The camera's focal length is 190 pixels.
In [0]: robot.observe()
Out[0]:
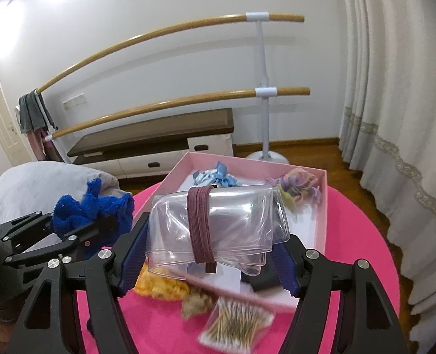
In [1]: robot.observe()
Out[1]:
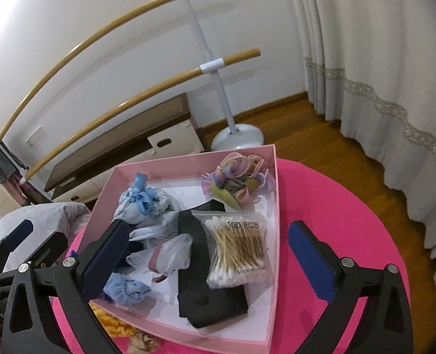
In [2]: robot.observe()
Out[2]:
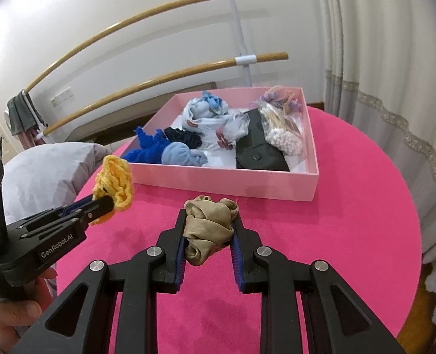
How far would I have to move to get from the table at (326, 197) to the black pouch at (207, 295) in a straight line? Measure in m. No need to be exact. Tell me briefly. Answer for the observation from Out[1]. Roughly 0.2 m.
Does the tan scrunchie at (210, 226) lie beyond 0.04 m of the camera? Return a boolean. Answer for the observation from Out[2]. True
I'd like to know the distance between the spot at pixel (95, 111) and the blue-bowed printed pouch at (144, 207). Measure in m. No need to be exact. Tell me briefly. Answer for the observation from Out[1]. Straight line: 1.5 m.
